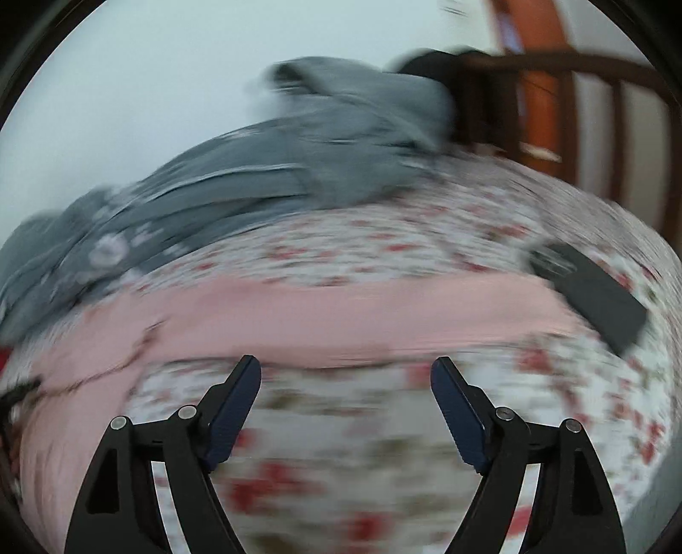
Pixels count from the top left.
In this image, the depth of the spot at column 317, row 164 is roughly 43 centimetres.
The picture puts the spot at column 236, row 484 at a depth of 10 centimetres.
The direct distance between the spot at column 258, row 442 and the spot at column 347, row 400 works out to 6 centimetres.
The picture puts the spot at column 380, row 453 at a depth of 11 centimetres.
